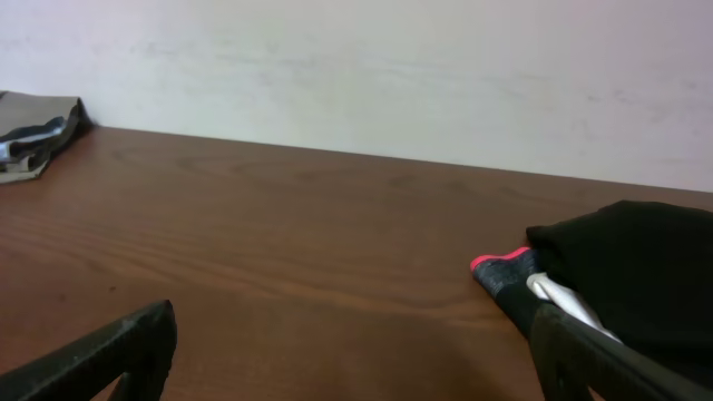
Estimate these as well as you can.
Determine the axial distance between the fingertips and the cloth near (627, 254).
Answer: Around 18.5 centimetres.
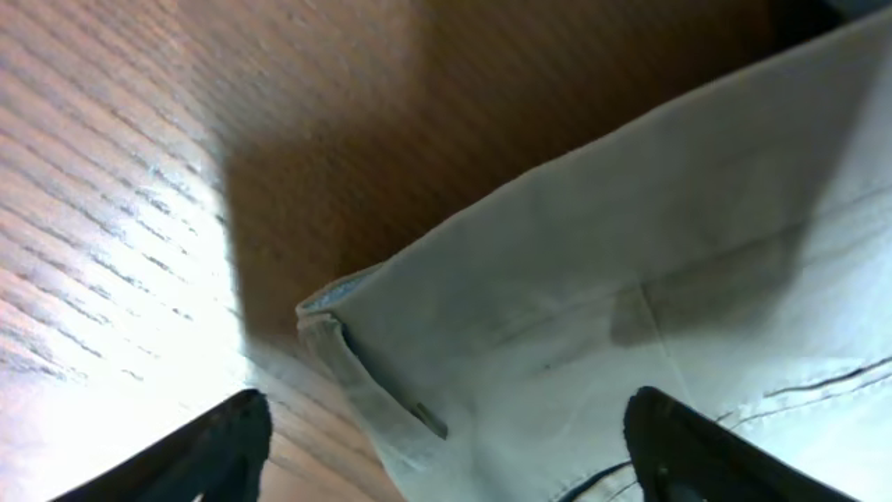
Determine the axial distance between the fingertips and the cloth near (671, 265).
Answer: Around 5.4 centimetres.
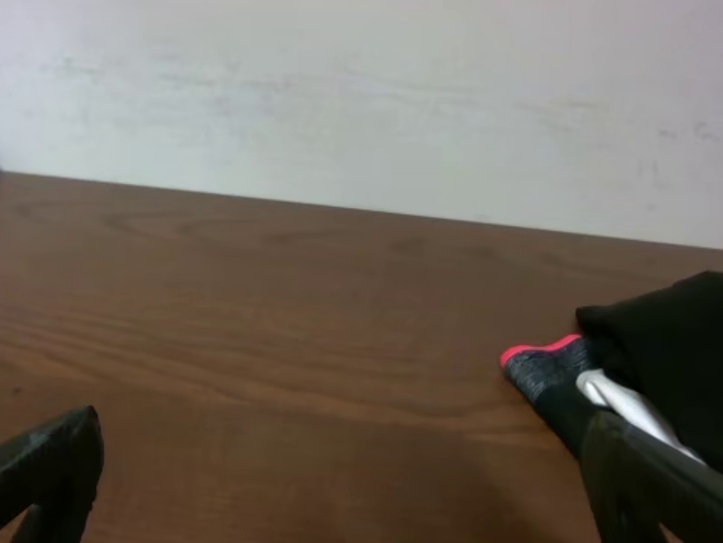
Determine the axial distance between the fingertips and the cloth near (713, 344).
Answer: Around 18.5 centimetres.
